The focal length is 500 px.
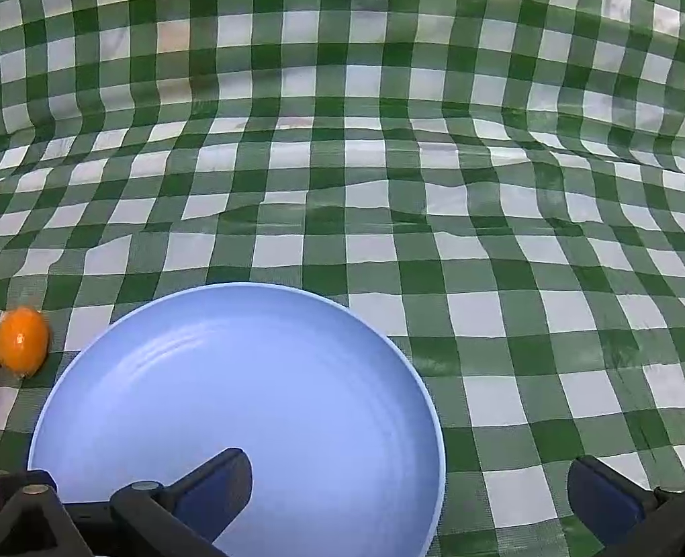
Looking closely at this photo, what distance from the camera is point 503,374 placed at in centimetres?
27.7

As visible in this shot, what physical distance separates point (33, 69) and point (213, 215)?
300mm

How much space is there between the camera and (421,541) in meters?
0.183

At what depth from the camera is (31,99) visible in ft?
1.427

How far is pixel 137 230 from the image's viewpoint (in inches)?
14.05

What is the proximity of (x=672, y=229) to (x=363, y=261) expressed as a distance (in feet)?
0.957

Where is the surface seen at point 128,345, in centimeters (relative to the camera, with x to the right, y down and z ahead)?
(-12.1, 3.4, 26.3)

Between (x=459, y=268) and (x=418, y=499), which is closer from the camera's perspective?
(x=418, y=499)

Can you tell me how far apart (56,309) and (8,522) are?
274 mm

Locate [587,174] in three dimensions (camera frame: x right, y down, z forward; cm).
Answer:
(21.3, -9.8, 40.2)

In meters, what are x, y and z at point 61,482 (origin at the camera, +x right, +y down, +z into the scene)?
(-0.145, 0.095, 0.208)

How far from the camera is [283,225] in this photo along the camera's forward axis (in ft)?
1.165

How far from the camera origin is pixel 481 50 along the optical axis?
0.444 metres

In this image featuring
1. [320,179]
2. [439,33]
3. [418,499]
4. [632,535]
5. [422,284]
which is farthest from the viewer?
[439,33]

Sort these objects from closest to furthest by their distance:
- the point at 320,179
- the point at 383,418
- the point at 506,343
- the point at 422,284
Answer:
the point at 383,418 → the point at 506,343 → the point at 422,284 → the point at 320,179

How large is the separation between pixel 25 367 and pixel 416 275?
25.7cm

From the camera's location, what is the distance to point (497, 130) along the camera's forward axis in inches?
18.28

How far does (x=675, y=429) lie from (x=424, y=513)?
0.568 feet

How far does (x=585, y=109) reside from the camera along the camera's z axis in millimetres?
469

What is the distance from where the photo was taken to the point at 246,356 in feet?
0.891

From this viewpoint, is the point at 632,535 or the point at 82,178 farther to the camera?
the point at 82,178

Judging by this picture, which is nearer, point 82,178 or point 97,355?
point 97,355

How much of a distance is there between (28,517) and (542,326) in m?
0.292
